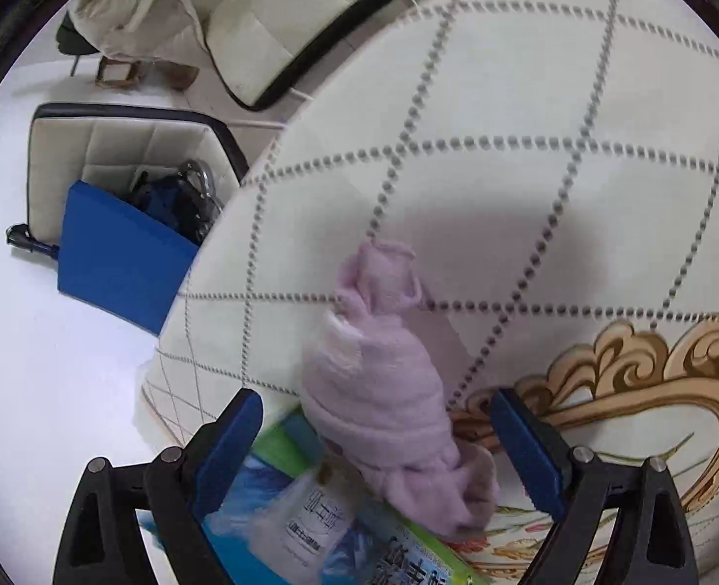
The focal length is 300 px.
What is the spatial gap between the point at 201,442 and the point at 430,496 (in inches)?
3.42

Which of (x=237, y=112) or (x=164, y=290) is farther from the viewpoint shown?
(x=237, y=112)

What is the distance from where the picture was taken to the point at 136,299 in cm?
55.8

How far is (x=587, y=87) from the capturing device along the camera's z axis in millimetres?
48

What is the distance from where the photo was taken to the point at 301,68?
1.365 ft

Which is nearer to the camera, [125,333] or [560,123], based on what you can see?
[560,123]

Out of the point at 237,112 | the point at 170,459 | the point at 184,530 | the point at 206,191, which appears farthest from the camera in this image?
the point at 237,112

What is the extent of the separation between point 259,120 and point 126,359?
2.518ft

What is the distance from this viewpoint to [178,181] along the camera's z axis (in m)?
0.57

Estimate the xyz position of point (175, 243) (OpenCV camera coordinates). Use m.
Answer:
(-0.372, -0.102, 0.522)

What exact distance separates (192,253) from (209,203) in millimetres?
107

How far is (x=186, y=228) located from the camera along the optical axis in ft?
1.87

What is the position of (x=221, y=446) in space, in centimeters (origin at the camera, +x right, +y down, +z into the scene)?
(-4.3, 4.6, 7.7)

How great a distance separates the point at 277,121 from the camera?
82.4cm

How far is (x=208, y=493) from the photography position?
64 millimetres

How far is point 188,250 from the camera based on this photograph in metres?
0.54

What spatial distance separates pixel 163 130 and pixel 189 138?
6.9 cm

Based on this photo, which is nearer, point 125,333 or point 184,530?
point 184,530

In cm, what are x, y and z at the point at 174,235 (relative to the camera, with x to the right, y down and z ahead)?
(-38.2, -11.9, 53.2)

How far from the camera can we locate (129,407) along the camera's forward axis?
1.688 feet

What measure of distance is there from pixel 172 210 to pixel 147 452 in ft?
1.72

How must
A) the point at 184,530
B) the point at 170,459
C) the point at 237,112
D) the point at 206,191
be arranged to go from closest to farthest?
the point at 184,530 → the point at 170,459 → the point at 206,191 → the point at 237,112

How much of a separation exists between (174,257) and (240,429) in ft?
1.84
